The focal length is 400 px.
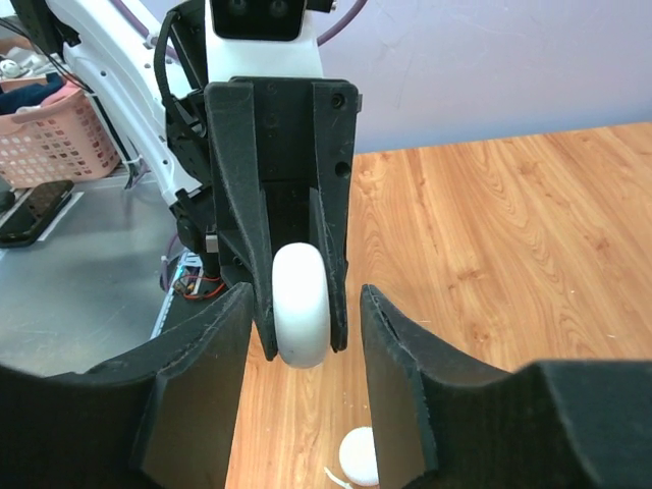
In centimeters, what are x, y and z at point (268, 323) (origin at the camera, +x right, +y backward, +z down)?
(-2.2, -15.9, 3.3)

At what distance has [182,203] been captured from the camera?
17.58 inches

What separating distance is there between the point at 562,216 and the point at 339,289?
52.0 cm

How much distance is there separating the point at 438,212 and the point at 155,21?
0.44 meters

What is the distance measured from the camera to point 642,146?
2.146 ft

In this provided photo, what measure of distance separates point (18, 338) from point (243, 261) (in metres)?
0.53

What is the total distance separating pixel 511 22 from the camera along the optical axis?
625mm

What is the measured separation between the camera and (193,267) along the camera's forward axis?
23.19 inches

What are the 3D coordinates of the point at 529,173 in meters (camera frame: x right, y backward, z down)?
(0.337, -0.643, -0.111)

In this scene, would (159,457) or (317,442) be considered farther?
(317,442)

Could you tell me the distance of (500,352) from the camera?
0.43m

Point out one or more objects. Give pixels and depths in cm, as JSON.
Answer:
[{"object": "case", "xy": [302, 307], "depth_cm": 14.5}]

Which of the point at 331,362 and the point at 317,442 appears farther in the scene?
the point at 331,362

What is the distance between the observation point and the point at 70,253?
2.155 feet

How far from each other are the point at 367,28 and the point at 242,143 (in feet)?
1.83

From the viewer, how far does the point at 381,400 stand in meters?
0.10

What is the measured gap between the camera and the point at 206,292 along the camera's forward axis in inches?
21.44

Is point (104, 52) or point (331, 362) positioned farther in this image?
point (331, 362)
